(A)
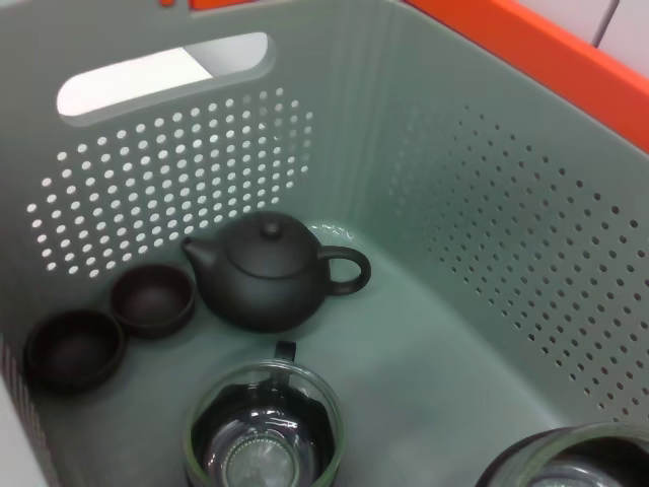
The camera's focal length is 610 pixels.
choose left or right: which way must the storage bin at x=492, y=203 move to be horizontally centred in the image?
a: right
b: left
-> b: left
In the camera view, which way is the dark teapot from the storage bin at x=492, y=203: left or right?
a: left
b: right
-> a: left
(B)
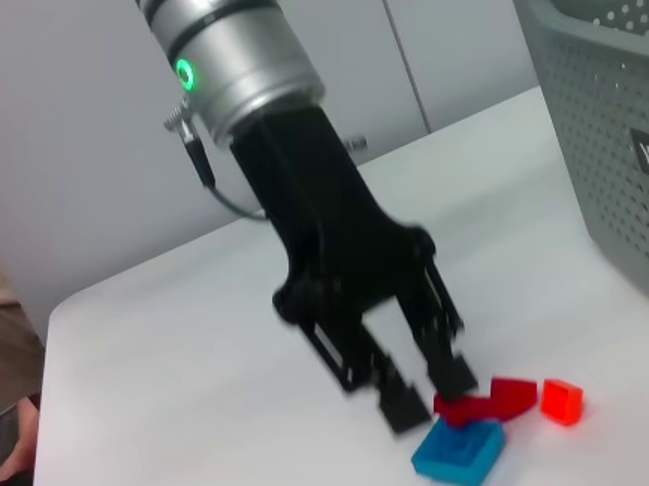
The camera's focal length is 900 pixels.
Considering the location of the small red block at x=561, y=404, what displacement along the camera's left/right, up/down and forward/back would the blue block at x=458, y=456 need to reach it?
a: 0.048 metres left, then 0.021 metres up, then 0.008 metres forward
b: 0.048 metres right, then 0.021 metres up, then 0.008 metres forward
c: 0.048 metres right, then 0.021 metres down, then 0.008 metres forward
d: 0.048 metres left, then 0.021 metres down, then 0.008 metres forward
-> b: 0.048 metres right, then 0.021 metres up, then 0.008 metres forward
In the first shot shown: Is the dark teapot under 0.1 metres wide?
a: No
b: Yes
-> b: Yes
